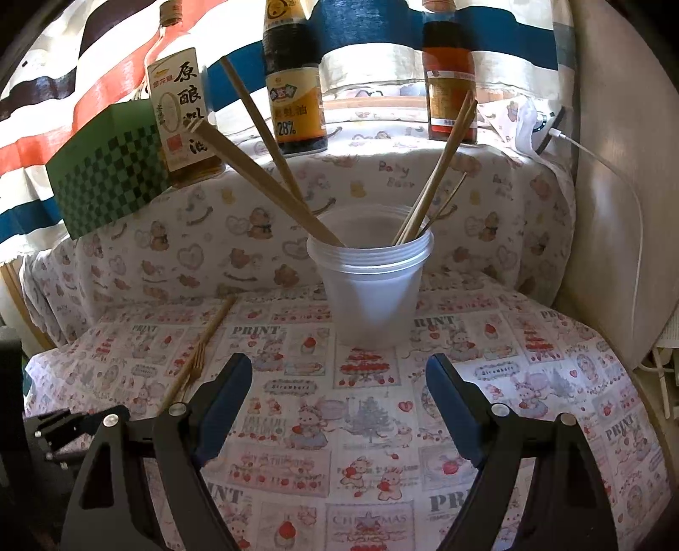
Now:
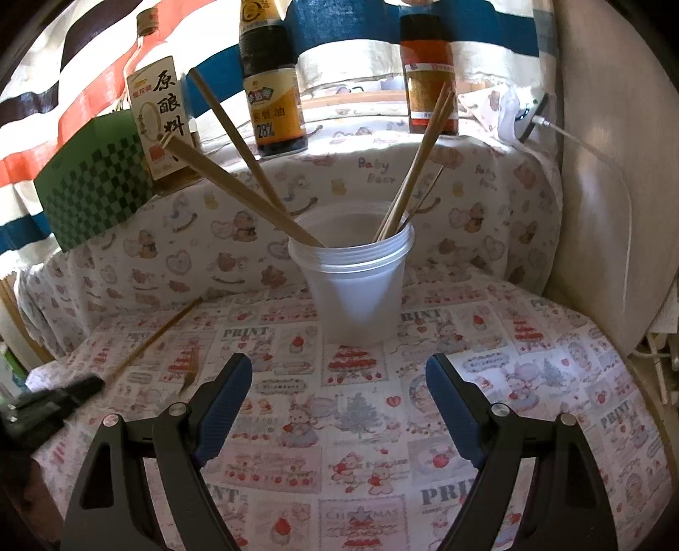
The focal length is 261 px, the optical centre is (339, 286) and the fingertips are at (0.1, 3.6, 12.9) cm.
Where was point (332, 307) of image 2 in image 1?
[348, 308]
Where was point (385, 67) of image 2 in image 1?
[409, 72]
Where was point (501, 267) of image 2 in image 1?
[513, 276]
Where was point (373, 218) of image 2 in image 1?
[392, 222]
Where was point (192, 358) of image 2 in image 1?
[199, 354]
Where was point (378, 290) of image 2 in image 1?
[396, 294]
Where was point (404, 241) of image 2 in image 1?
[424, 246]
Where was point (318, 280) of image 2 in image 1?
[336, 281]
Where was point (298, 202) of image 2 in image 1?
[317, 201]
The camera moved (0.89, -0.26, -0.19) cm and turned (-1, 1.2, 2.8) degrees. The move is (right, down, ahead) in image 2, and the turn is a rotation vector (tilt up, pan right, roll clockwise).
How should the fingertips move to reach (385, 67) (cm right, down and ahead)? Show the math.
Match in image 1: (409, 72)
Lens distortion: too large to triangulate
Depth ≈ 19.1 cm
Right of the camera ≈ 4.7 cm
Down from the camera ≈ -22.1 cm
Offset = (right, down, depth) - fingertips = (4.7, -22.1, 19.1) - (0.1, 3.6, 12.9) = (4.6, -25.7, 6.2) cm
Would the fingertips close on that exact spot? no
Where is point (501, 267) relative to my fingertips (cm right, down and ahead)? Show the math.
Match in image 1: (513, 276)
Lens distortion: too large to triangulate
Depth ≈ 28.3 cm
Right of the camera ≈ 20.4 cm
Down from the camera ≈ -2.4 cm
Offset = (right, down, depth) - fingertips = (20.4, -2.4, 28.3) - (0.1, 3.6, 12.9) = (20.3, -6.0, 15.4) cm
Would the fingertips close on that exact spot? no
